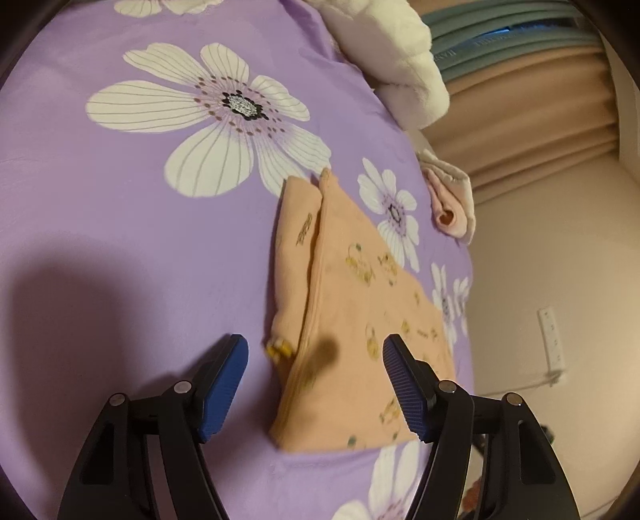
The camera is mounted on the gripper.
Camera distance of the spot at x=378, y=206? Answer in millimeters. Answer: Looks like 386 mm.
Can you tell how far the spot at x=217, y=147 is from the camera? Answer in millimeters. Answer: Roughly 149 mm from the viewpoint.
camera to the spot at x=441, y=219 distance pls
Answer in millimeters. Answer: 604 mm or so.
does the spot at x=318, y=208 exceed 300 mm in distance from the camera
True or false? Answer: false
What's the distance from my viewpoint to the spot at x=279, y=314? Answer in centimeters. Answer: I'd estimate 13.8 cm.
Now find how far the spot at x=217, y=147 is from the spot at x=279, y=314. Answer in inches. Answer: 4.9 in
